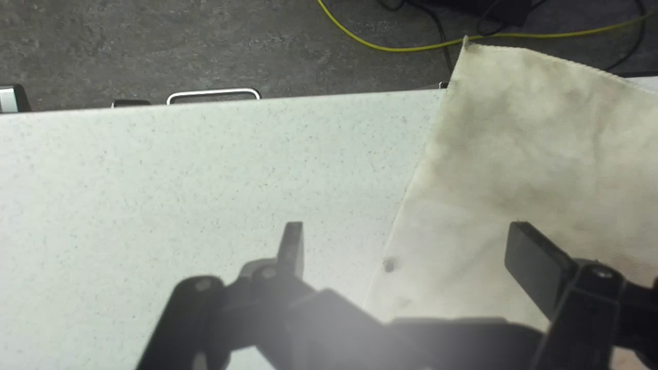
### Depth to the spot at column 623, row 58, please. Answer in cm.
106.0

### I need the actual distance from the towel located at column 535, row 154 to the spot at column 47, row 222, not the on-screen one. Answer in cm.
42.3

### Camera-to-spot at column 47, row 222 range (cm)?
33.7

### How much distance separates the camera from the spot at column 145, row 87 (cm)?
119.0

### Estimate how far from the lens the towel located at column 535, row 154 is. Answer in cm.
30.3

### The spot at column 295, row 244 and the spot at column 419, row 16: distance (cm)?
111.1

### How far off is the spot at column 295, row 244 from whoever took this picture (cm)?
13.4

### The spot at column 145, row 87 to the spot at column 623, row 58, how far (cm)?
141.2

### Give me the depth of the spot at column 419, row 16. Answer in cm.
108.5

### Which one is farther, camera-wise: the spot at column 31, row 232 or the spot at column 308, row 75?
spot at column 308, row 75

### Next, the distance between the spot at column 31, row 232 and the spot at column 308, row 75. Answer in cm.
91.7

